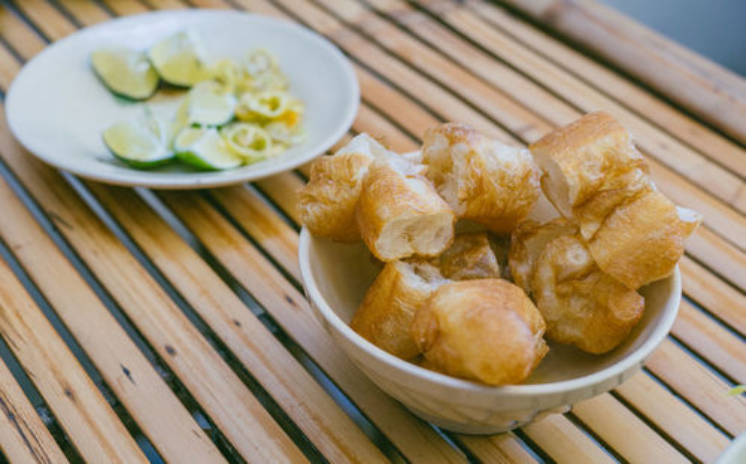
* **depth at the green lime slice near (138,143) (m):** 0.588
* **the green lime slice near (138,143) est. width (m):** 0.026
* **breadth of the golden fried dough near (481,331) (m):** 0.046
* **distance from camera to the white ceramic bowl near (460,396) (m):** 0.393
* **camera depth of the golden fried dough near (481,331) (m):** 0.388
